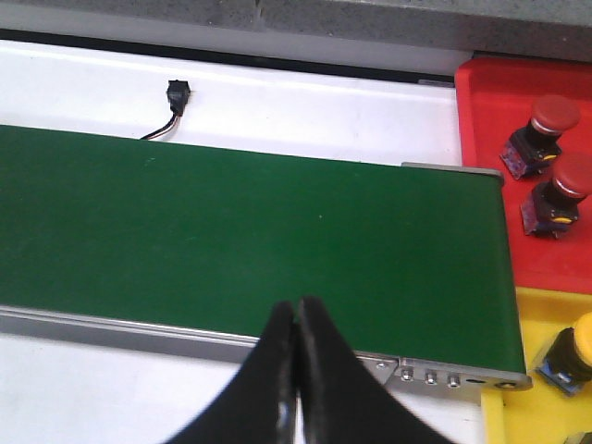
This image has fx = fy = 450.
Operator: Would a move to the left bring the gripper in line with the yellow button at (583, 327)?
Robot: no
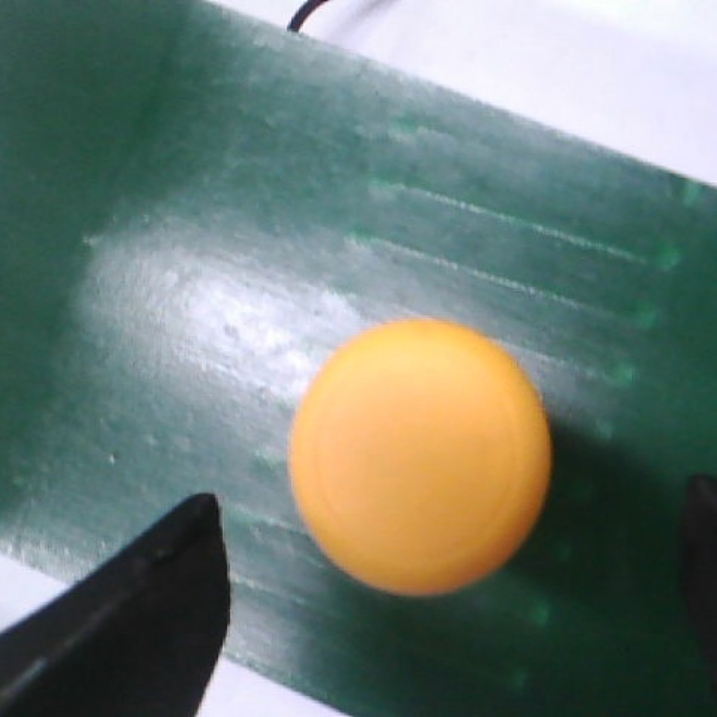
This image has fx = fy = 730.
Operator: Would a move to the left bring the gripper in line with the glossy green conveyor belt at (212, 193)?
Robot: yes
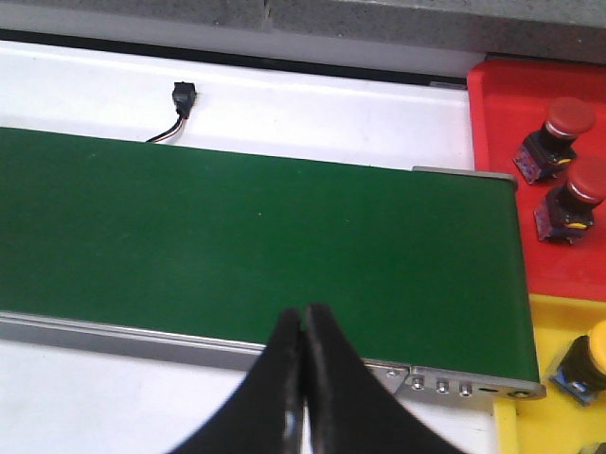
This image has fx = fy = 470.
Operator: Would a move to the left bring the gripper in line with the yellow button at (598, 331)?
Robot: no
